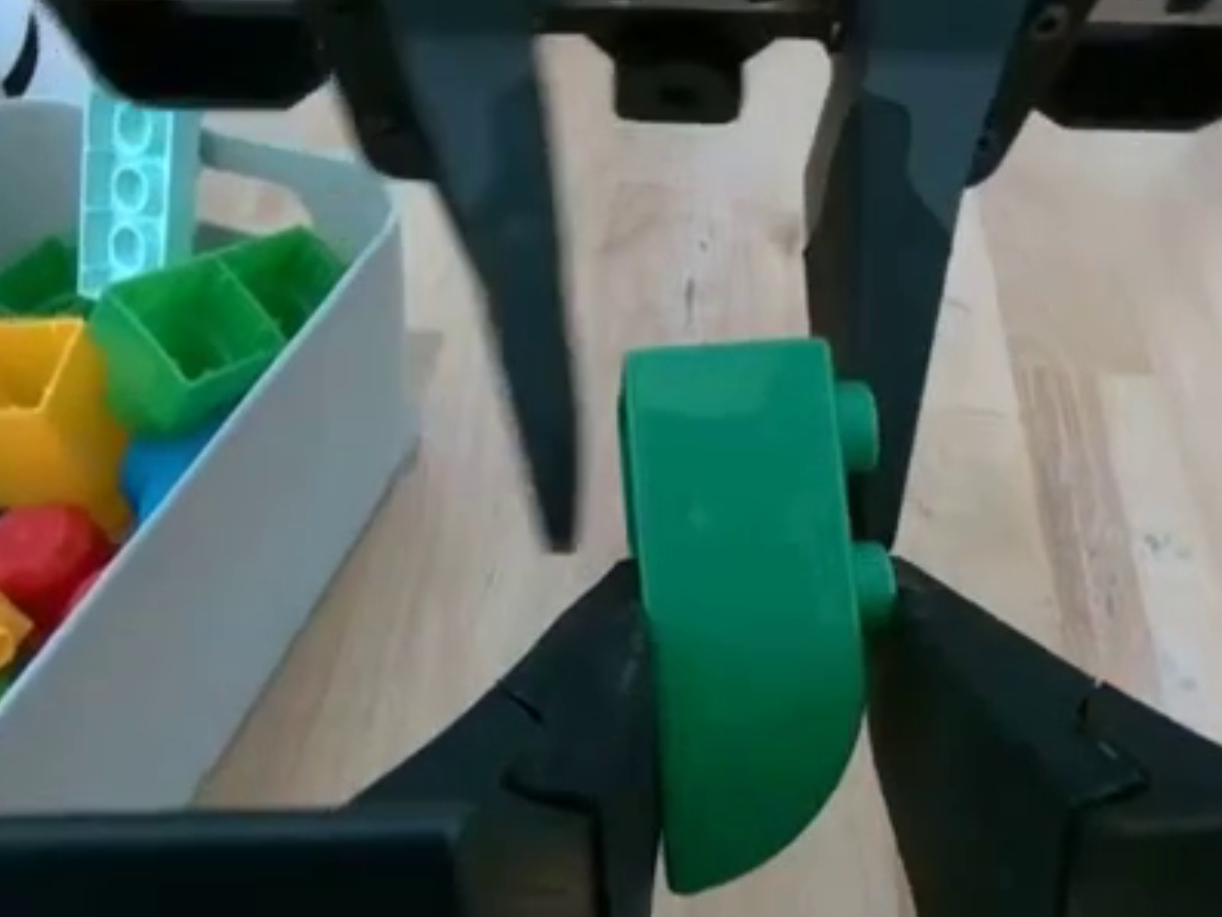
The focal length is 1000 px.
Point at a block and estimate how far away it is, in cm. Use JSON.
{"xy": [742, 622], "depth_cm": 9.0}
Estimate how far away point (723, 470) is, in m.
0.093
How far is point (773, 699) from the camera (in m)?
0.089
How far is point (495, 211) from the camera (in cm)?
11.3
